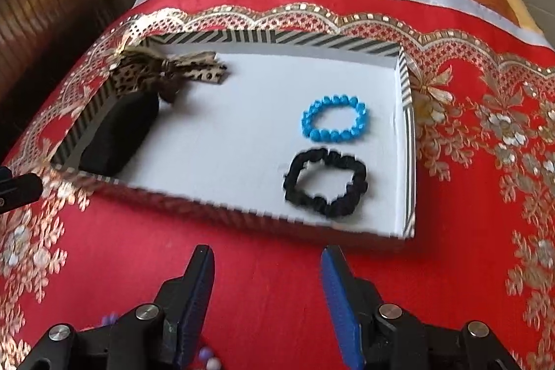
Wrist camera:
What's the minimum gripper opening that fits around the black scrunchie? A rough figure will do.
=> Approximately 60 millimetres.
